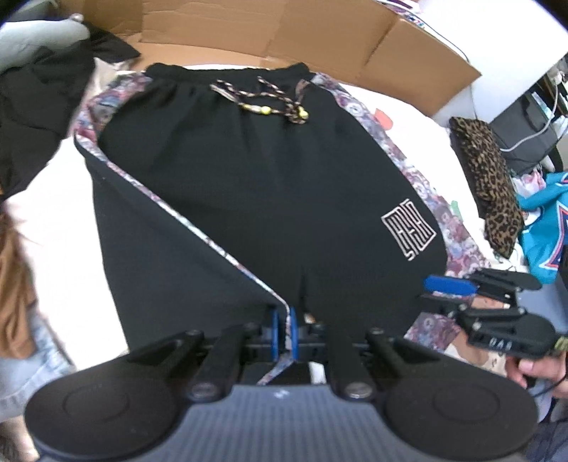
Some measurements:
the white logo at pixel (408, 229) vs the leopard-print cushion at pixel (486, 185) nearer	the white logo
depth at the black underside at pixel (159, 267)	0.240 m
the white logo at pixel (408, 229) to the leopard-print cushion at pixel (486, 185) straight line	0.280 m
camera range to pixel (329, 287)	0.293 m
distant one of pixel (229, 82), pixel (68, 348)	pixel (229, 82)
